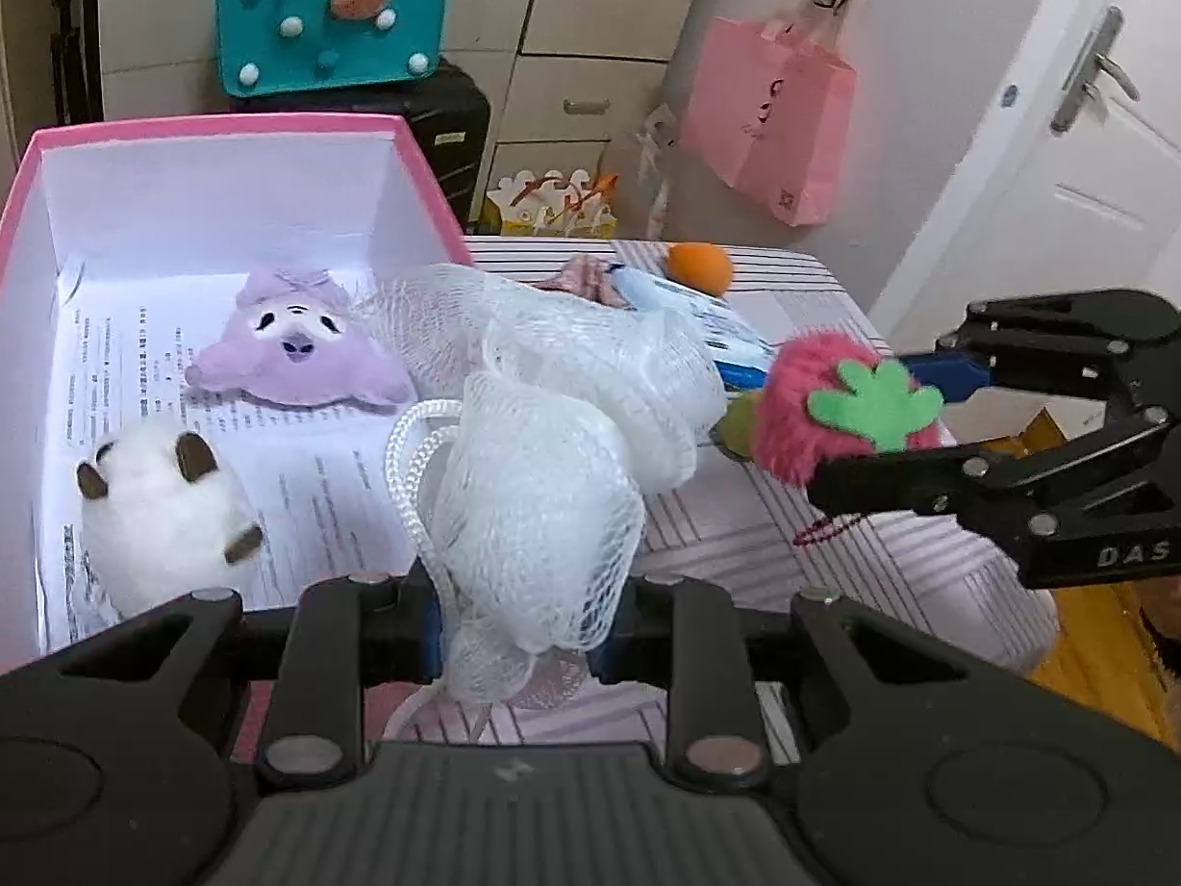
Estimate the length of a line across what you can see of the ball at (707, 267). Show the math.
Physical size: about 5.3 cm
Edge pixels: (665, 252), (732, 277)
Size in pixels = sqrt((732 - 665)^2 + (277 - 252)^2) = 72 px
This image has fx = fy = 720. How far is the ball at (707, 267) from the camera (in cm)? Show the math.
Distance = focal length * physical size / size in pixels = 720 * 5.3 / 72 = 53.0 cm
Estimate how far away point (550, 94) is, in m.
1.27
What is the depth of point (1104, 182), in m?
0.90
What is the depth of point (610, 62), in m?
1.26
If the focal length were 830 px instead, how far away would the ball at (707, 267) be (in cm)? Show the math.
Distance = focal length * physical size / size in pixels = 830 * 5.3 / 72 = 61.1 cm
